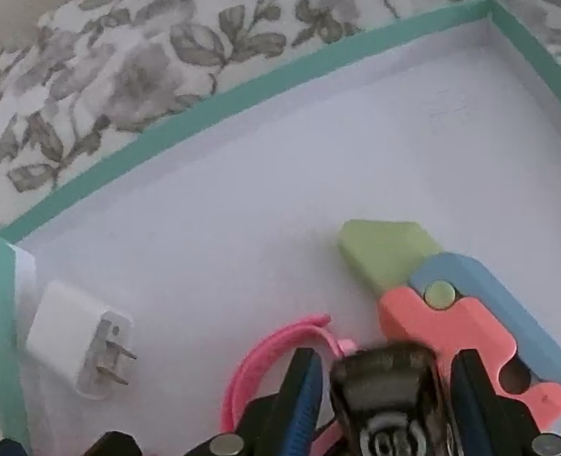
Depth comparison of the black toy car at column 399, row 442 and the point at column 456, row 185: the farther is the point at column 456, row 185.
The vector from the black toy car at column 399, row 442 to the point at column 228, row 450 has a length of 50 mm.
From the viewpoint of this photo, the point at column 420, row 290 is 142 mm away.
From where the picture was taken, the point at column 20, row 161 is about 292 mm away.
